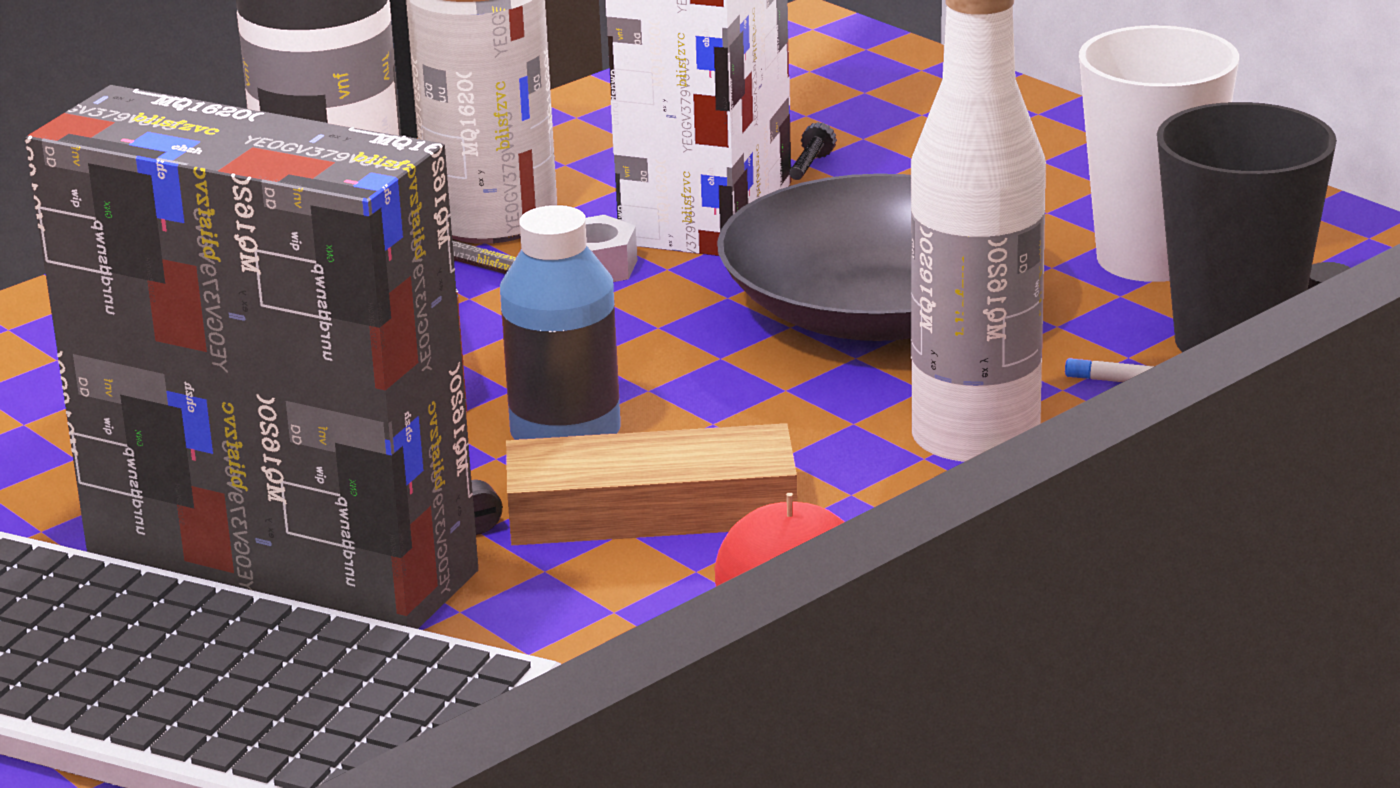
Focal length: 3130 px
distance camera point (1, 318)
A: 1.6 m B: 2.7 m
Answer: A: 1.6 m
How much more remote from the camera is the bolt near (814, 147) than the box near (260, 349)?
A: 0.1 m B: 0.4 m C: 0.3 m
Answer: B: 0.4 m
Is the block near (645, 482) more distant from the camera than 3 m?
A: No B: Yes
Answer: A: No
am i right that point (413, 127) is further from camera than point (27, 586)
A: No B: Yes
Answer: B: Yes
